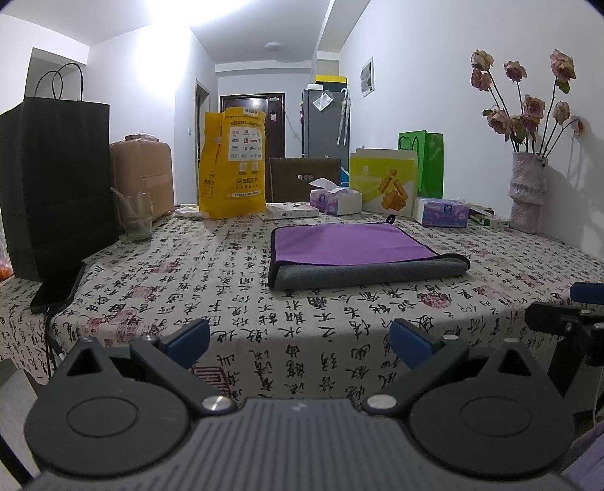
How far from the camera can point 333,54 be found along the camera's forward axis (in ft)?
11.09

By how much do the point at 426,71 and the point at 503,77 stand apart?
686 mm

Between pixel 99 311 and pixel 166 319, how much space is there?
0.324ft

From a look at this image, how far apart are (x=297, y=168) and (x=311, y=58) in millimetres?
3650

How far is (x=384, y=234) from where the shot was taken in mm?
576

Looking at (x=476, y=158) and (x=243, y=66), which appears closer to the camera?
(x=476, y=158)

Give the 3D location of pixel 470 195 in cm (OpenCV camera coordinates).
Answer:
(77.9, -25.6, 110.6)

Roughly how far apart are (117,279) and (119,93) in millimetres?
2915

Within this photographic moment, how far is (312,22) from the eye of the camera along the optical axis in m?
2.65

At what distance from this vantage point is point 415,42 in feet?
4.35

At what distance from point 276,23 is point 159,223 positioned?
343.0 cm

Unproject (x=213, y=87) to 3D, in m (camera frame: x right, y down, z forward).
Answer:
(-1.485, -2.800, 4.050)

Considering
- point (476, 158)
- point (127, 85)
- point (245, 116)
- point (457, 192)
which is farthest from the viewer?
point (127, 85)

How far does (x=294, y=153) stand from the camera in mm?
4852

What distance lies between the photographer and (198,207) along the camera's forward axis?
2.765 feet

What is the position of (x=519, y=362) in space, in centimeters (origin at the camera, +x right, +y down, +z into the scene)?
(7.1, 3.6, 6.6)

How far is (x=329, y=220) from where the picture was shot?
735 millimetres

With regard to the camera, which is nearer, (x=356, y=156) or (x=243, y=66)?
(x=356, y=156)

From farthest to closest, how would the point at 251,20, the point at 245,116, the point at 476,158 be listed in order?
the point at 251,20, the point at 476,158, the point at 245,116

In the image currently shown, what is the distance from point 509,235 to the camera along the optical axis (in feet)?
2.03

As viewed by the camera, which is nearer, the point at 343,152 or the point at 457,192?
the point at 457,192

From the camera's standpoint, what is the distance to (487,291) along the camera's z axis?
32.4 centimetres

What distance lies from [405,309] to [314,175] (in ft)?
4.35
